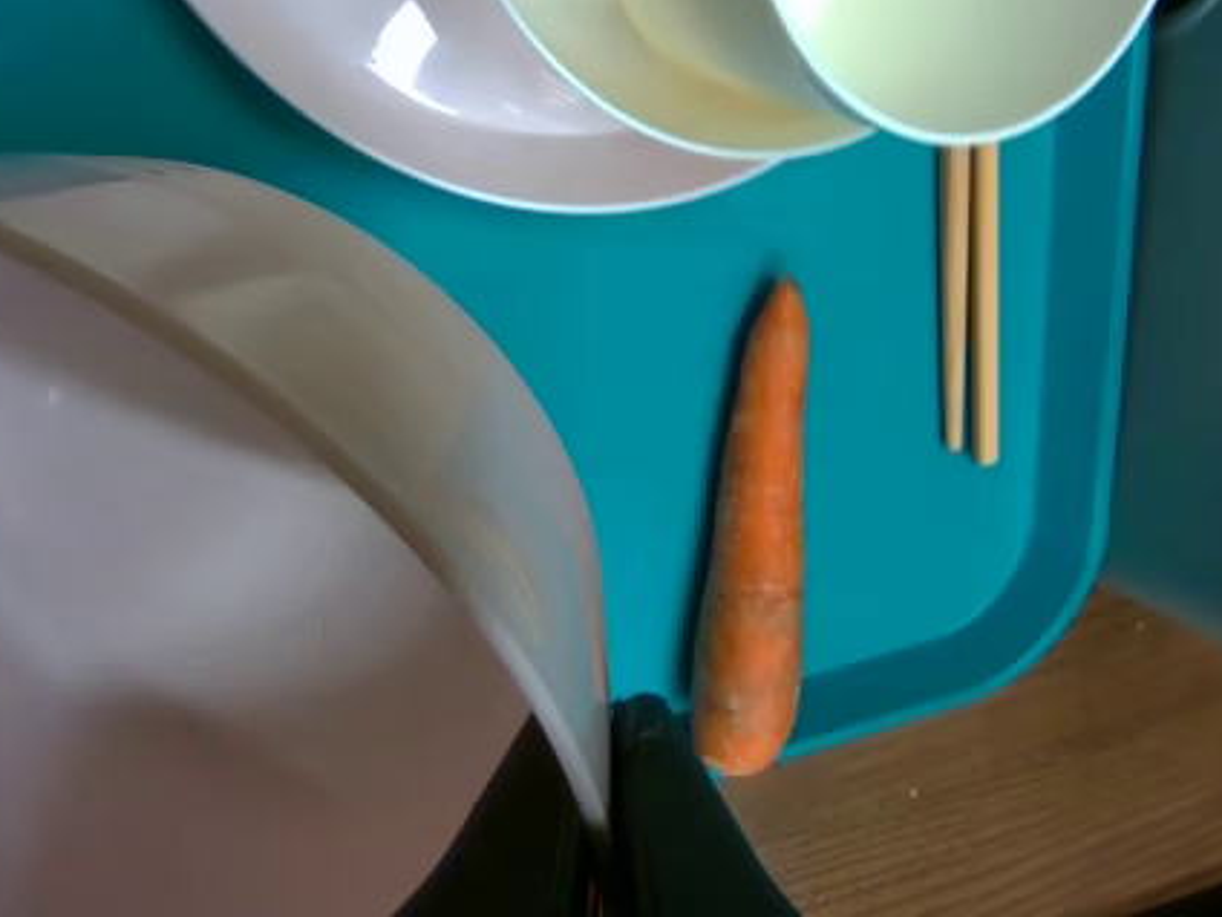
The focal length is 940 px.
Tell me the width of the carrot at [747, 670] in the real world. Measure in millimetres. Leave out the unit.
22
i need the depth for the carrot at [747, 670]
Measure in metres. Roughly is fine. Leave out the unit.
0.24
